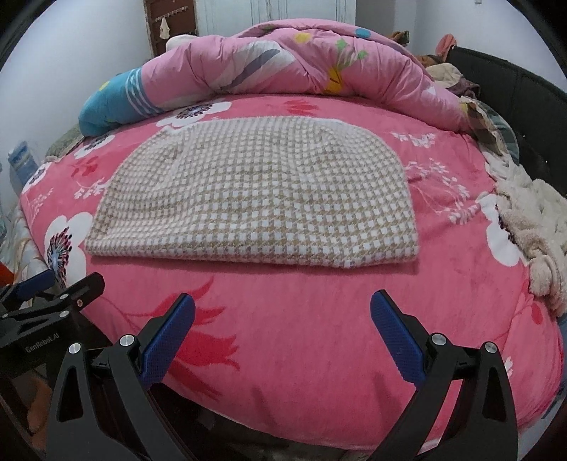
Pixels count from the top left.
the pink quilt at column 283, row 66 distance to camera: 531 millimeters
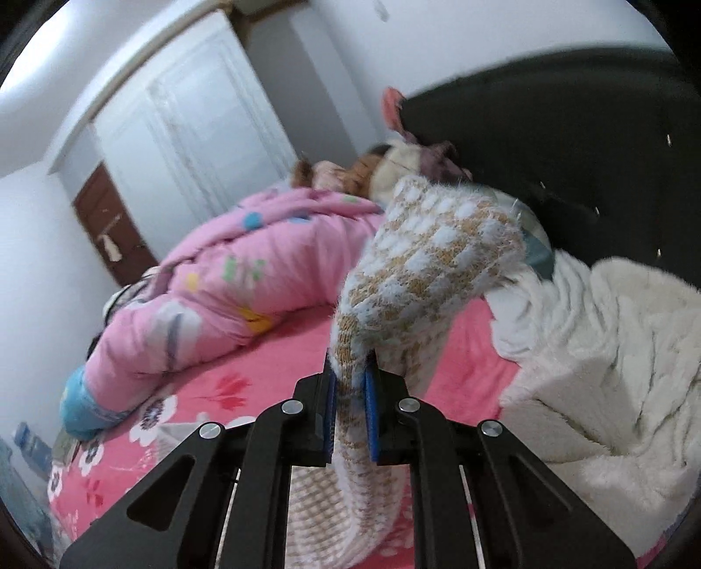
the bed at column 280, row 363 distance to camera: 555 millimeters
